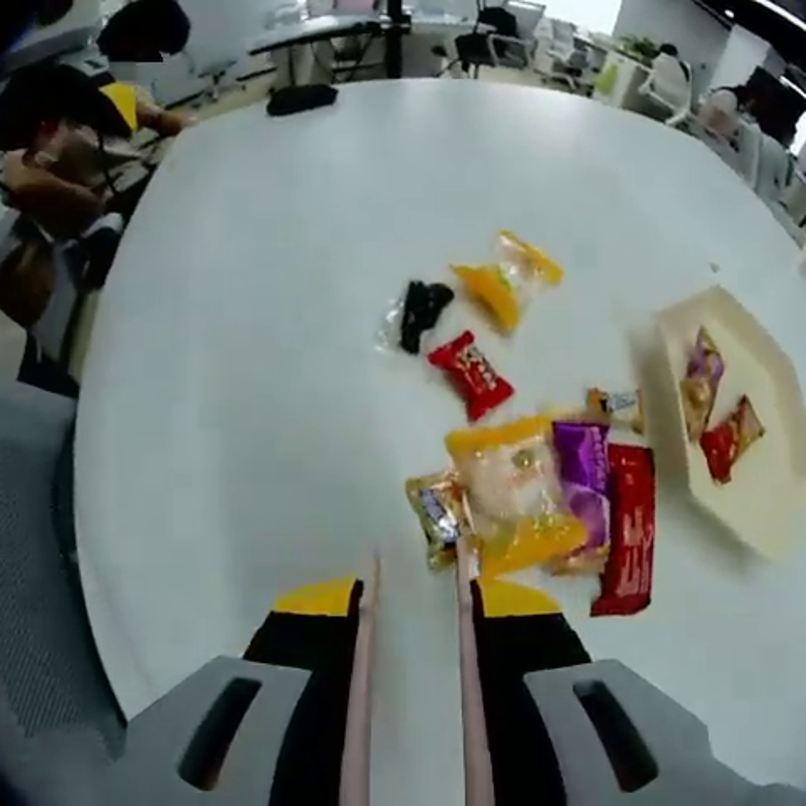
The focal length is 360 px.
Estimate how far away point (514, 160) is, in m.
0.28
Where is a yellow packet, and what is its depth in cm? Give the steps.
Location: (506, 465)
Endpoints: (468, 505), (557, 480)
Size in pixels = sqrt((557 - 468)^2 + (505 - 480)^2) = 92 px
Physical size ≈ 4.3 cm
Depth = focal length * physical size / size in pixels = 360 * 4.3 / 92 = 16.8 cm
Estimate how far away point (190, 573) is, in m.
0.15
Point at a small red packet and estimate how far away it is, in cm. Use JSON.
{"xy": [630, 566], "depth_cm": 14.8}
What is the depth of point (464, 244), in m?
0.23
